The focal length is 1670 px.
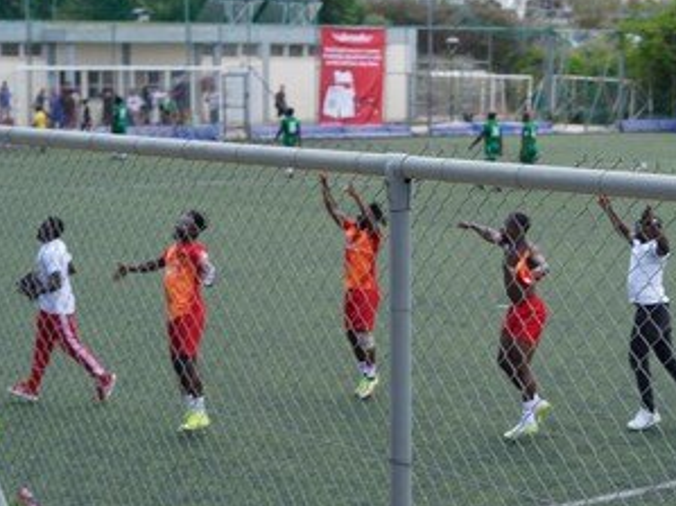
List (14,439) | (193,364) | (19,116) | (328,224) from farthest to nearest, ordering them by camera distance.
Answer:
(19,116), (328,224), (14,439), (193,364)

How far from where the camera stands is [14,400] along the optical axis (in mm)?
11734

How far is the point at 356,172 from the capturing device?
15.8 ft

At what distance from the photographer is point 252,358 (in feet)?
38.9

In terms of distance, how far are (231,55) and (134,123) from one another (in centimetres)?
570

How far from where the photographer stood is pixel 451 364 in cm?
1239

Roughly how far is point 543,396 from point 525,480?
131 cm

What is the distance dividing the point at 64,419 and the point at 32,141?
207 inches

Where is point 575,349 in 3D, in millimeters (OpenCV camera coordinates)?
(1911, 777, 13419)

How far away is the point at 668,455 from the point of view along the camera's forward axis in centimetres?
1046

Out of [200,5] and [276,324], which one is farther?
[200,5]

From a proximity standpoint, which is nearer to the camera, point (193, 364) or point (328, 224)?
point (193, 364)

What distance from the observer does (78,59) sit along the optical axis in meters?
51.1

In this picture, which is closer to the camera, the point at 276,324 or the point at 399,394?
the point at 399,394

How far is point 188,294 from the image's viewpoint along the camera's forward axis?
987 cm

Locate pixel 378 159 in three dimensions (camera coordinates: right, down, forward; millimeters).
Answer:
(116, -269, 4801)

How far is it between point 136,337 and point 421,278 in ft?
11.3

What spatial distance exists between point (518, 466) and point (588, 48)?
59811 millimetres

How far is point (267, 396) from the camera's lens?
11894 mm

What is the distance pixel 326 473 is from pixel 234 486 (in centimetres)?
60

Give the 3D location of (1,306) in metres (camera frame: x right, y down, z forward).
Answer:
(-2.78, 0.44, 14.15)

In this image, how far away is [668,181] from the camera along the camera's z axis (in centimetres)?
394

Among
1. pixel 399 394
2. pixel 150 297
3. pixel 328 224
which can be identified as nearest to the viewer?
pixel 399 394
